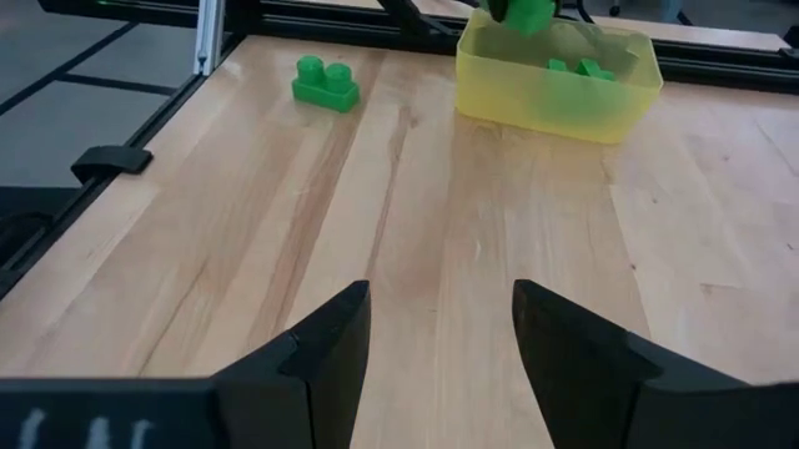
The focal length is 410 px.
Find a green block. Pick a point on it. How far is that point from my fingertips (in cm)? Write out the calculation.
Where the fingertips would meet: at (440, 296), depth ~ 10.9 cm
Green block: at (322, 87), depth ~ 40.6 cm
Ahead = object depth - fingertip depth = 40.6 - 10.9 = 29.7 cm
Right of the fingertips ~ -8.9 cm
Down from the fingertips ~ -15.9 cm
Distance = sqrt(ahead**2 + right**2 + down**2) = sqrt(29.7**2 + (-8.9)**2 + (-15.9)**2) = 34.8 cm
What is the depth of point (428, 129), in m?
0.396
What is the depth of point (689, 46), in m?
0.482
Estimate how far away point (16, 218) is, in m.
0.281
